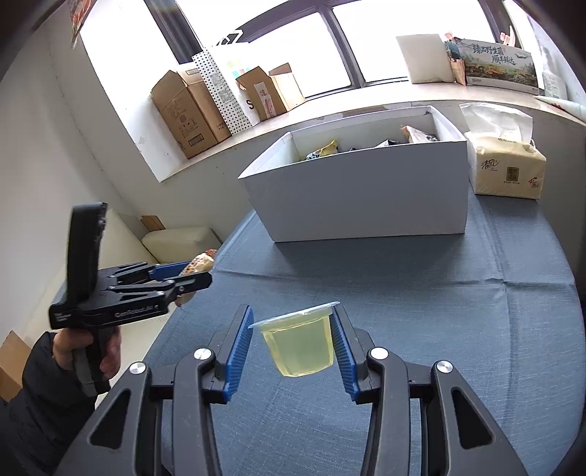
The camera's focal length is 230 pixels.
Query: When you look at this photo, can you tell me which of the two, the jelly cup at (300, 338) or point (289, 422), is positioned farther away from the camera that took it? Tell me briefly.
Result: Point (289, 422) is farther.
Query: Work out how far point (308, 238) is from the camera's viewpoint. In millimetres, please. Tell me briefly.
Result: Its depth is about 326 millimeters.
Query: Could you tell me how far apart point (167, 233) and the jelly cup at (300, 338) really are in millimetres? Tell me briefly.
Result: ~1099 millimeters
Query: Of point (167, 233) and point (172, 341), which sits deeper in the scene? Tell me briefly.
Result: Point (167, 233), it's more distant.
Query: Please report the distance between the lens and point (197, 377). In millimetres, please. Tell me briefly.
Result: About 65 millimeters.
Query: Which sits closer to the camera, point (407, 121) or point (437, 203), in this frame? Tell me briefly.
Result: Point (437, 203) is closest.
Query: Please compute the straight-line distance between point (437, 203) and point (407, 121). In millimetres, please. Tell me briefly.
Result: Just about 204 millimeters.
